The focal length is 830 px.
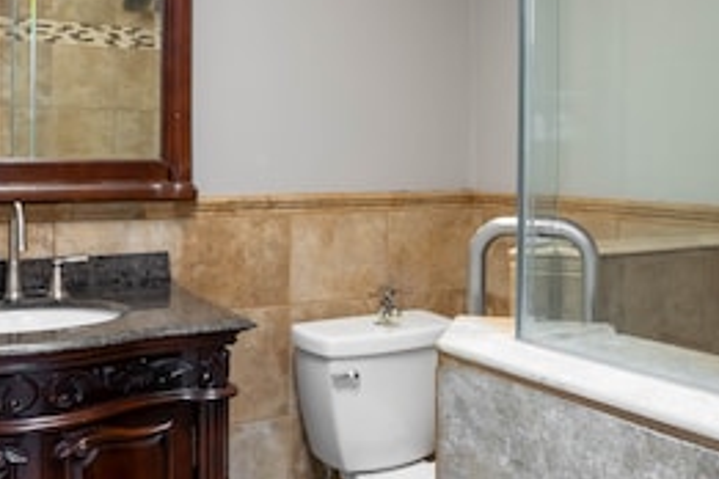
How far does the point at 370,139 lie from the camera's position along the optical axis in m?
2.46

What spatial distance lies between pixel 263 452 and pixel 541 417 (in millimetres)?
1784

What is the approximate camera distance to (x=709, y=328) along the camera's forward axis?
1355 mm

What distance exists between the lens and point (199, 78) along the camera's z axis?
85.8 inches

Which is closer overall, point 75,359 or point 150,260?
point 75,359

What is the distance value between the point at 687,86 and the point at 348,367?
3.50 ft

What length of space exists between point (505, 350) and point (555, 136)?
0.42 metres

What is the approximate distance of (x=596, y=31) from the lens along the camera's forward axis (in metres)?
1.50

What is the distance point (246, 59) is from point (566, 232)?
1.48 m

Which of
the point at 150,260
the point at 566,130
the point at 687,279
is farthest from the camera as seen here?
the point at 150,260

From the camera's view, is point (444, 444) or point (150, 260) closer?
point (444, 444)

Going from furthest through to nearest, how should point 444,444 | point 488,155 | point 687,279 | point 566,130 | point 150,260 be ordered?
point 488,155, point 150,260, point 687,279, point 566,130, point 444,444

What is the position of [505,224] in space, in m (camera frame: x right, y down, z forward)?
(0.16, -0.02, 0.91)

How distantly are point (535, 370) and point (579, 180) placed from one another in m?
0.68

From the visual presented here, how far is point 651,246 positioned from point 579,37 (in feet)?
1.33

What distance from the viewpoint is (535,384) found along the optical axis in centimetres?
66

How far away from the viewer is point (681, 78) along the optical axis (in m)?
1.87

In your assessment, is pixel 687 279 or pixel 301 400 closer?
pixel 687 279

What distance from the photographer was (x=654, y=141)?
1.78m

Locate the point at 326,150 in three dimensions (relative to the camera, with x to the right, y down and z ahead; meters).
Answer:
(-0.10, -0.27, 2.39)

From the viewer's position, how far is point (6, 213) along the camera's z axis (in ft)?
6.53

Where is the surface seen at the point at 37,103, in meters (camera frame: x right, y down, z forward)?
(-0.80, -0.34, 2.00)

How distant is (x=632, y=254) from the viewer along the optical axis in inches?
51.6
